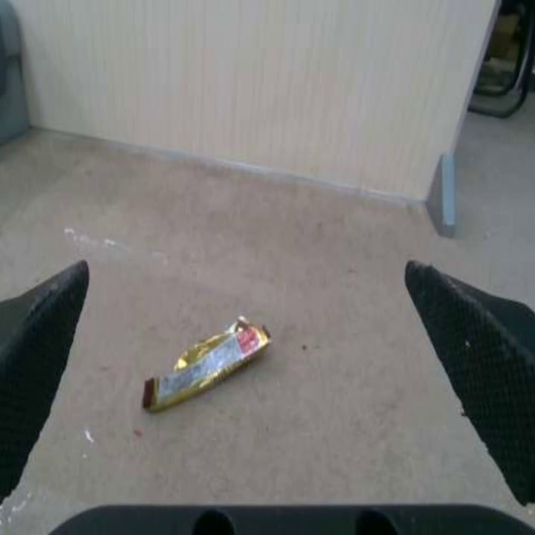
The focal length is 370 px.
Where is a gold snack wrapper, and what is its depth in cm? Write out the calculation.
Pixel: (218, 355)
Opposite edges: (142, 403), (264, 327)
Size in pixels = sqrt((264 - 142)^2 + (403 - 327)^2) = 144 px
Real size: about 19.2 cm
Depth = focal length * real size / size in pixels = 370 * 19.2 / 144 = 49.3 cm
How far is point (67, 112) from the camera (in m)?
1.147
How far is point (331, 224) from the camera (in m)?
0.855
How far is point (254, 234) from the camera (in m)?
0.805
